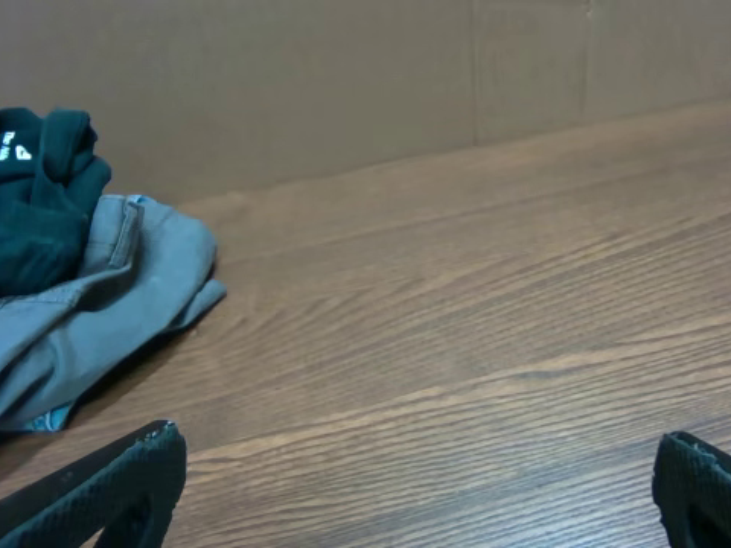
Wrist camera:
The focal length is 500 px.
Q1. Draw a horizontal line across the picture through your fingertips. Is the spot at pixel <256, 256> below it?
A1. no

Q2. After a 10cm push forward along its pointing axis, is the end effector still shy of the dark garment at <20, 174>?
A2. yes

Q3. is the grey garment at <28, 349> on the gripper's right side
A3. no

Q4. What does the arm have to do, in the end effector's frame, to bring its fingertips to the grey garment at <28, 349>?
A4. left: 22.9cm, down: 9.2cm, forward: 16.5cm

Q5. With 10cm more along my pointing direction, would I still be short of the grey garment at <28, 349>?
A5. yes

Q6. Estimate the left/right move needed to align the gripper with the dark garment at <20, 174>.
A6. left: 26.5cm

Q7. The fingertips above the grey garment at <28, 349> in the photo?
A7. no

